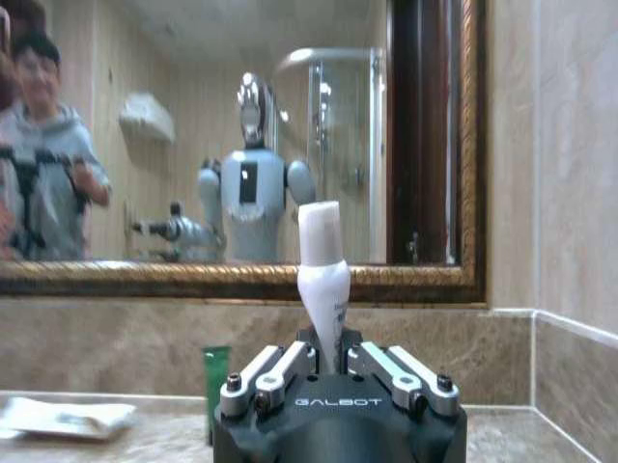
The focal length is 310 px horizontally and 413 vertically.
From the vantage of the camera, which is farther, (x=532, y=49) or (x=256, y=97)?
(x=256, y=97)

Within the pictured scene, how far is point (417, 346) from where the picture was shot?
1.745ft

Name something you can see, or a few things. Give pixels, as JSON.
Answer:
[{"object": "bottle", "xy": [322, 280]}]

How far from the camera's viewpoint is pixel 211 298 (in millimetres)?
551

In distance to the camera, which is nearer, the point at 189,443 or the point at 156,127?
the point at 189,443

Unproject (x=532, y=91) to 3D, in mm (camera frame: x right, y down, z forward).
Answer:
(380, -193, 545)

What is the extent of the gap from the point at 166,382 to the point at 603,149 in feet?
2.332

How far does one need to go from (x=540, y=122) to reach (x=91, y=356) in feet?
2.750

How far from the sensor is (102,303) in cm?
55.9

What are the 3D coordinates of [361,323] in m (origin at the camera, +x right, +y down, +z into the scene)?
(0.083, 0.107, 0.535)

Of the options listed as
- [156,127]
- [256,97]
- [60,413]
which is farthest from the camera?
[156,127]

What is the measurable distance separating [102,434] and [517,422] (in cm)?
59.6

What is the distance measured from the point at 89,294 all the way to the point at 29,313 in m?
0.112

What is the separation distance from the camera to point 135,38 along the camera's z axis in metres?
2.393

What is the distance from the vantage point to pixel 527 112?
0.546m

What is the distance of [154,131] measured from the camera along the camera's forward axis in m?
2.451

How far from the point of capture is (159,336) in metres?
0.553

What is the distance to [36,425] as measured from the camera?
1.383ft
